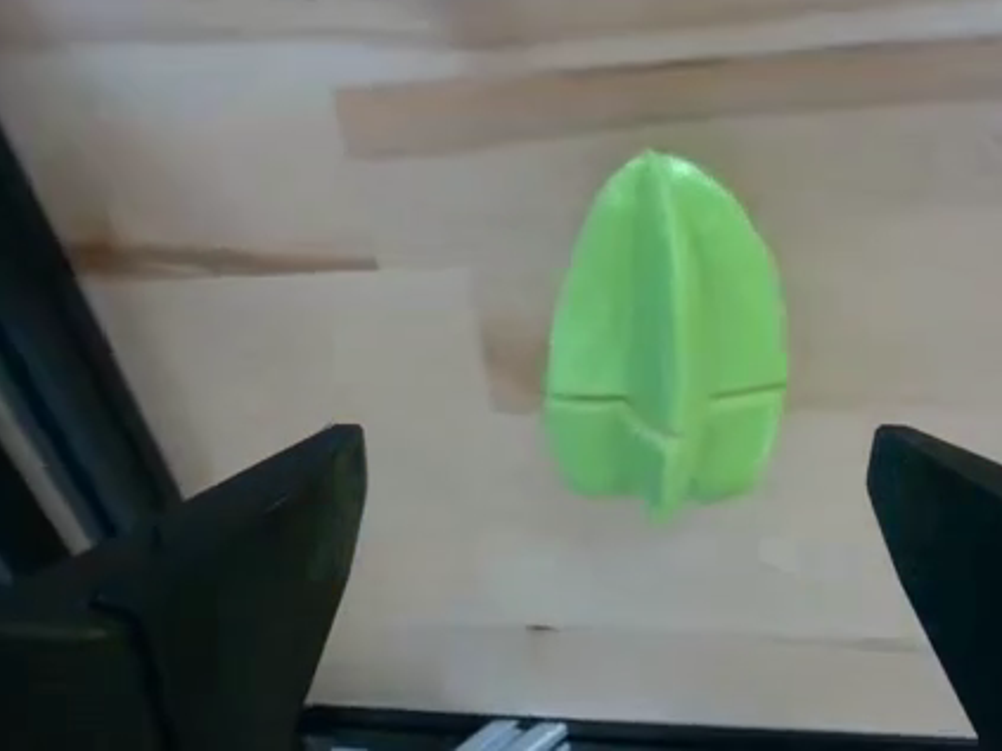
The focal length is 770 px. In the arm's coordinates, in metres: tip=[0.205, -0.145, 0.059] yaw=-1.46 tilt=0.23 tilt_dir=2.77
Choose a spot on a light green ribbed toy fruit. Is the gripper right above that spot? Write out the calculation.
Light green ribbed toy fruit: pixel (666, 337)
Going straight down, the gripper lands at: (643, 313)
Gap right in the picture ≈ 0.005 m
Gap up in the picture ≈ -0.005 m
Picture right, in the arm's axes = (cos(yaw), sin(yaw)) = (cos(-1.46), sin(-1.46)) = (0.111, -0.994)
Picture up, in the arm's axes = (-sin(yaw), cos(yaw)) = (0.994, 0.111)
Move = gap right × picture right + gap up × picture up = 0.005 × (0.111, -0.994) + (-0.005) × (0.994, 0.111) = (-0.004, -0.006) m
Goal = tip + move = (0.205, -0.145) + (-0.004, -0.006) = (0.201, -0.151) m
Distance to move = √((-0.004)² + (-0.006)²) = 0.007 m
Lined up (within 0.02 m)? 0.007 < 0.02, so yes
